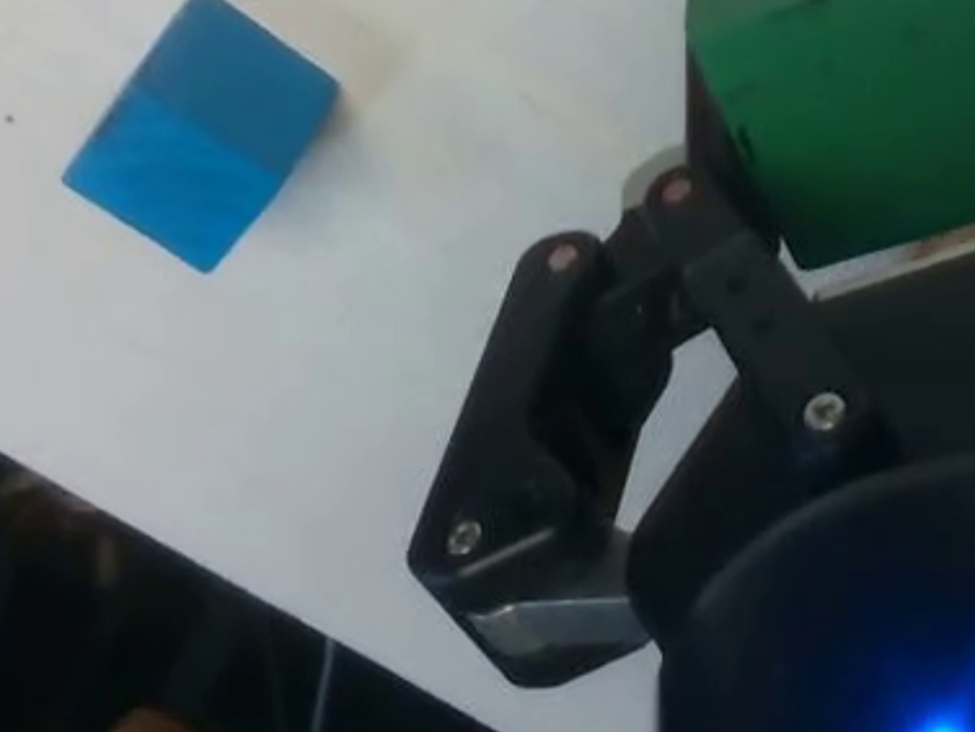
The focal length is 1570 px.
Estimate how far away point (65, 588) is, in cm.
194.3
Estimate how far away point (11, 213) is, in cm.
53.4
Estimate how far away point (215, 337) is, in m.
0.557
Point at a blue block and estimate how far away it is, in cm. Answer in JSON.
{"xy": [218, 115], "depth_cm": 43.5}
